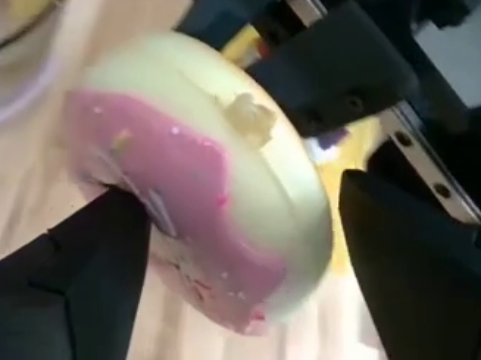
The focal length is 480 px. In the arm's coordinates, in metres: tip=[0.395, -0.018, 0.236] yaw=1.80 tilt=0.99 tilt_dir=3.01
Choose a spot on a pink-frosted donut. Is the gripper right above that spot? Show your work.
Pink-frosted donut: pixel (183, 135)
Spot straight below the gripper: (257, 196)
Error right in the picture ≈ -0.026 m
Error up in the picture ≈ 0.002 m
Picture right, in the arm's axes = (cos(yaw), sin(yaw)) = (cos(1.80), sin(1.80)) = (-0.227, 0.974)
Picture up, in the arm's axes = (-sin(yaw), cos(yaw)) = (-0.974, -0.227)
Move = error right × picture right + error up × picture up = -0.026 × (-0.227, 0.974) + 0.002 × (-0.974, -0.227) = (0.004, -0.026) m
Target = tip + move = (0.395, -0.018) + (0.004, -0.026) = (0.399, -0.044) m
Distance to move = √(0.004² + (-0.026)²) = 0.026 m
Lined up (within 0.02 m)? 0.026 ≥ 0.02, so no
